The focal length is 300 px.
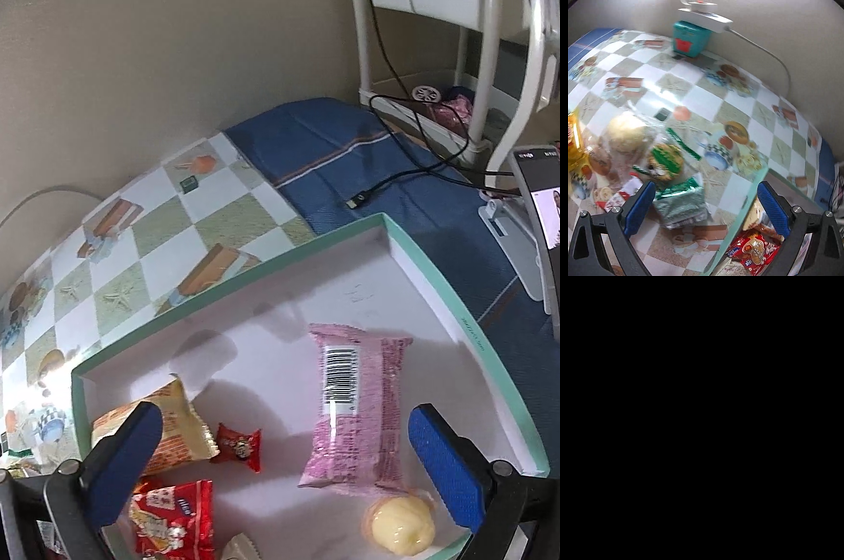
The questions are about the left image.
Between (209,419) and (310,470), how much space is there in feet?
0.28

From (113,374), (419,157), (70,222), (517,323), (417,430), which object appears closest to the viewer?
(417,430)

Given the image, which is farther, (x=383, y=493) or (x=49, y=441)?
(x=49, y=441)

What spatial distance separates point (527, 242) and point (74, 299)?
1.586 feet

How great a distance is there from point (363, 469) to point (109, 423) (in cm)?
17.1

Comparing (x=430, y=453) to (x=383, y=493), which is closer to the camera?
(x=430, y=453)

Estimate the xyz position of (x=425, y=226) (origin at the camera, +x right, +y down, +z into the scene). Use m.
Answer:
(0.133, -0.053, 0.248)

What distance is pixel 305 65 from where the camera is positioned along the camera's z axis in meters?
0.37

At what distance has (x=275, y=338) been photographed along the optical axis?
8.44 inches

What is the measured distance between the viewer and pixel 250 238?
0.27m

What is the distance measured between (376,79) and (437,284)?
16.25 inches

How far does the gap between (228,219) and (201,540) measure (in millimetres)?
268

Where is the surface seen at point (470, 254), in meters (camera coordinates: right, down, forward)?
(0.169, -0.028, 0.226)

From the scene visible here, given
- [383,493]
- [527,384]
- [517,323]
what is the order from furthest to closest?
[517,323] > [527,384] > [383,493]

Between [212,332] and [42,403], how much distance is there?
219mm

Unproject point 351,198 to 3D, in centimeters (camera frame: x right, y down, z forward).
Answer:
(6.7, -8.0, 27.2)

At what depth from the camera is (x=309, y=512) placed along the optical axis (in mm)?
145

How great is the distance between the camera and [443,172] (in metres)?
0.28

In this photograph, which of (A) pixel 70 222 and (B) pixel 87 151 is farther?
(A) pixel 70 222

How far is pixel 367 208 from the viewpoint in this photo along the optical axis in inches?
10.53

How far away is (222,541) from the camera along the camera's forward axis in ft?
0.46

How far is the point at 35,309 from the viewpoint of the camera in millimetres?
292

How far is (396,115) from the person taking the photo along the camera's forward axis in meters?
0.37
